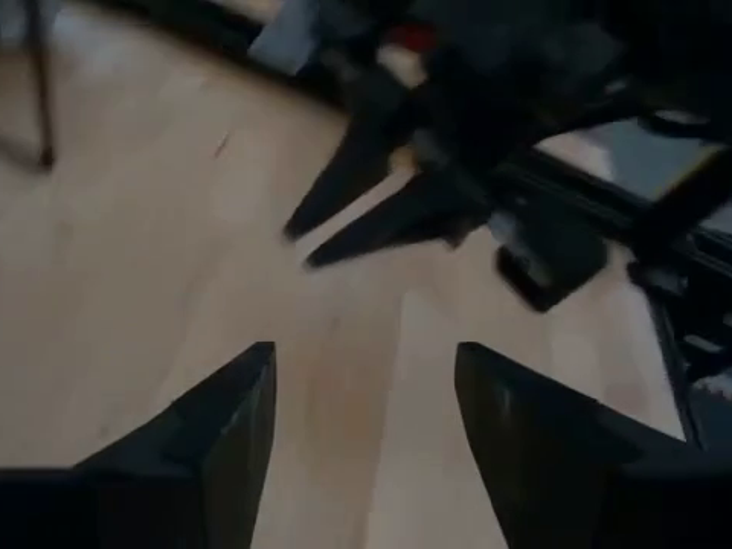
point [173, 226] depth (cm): 32
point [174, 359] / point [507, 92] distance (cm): 21
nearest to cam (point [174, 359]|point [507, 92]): point [507, 92]
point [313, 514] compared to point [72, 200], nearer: point [313, 514]
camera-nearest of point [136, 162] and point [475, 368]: point [475, 368]
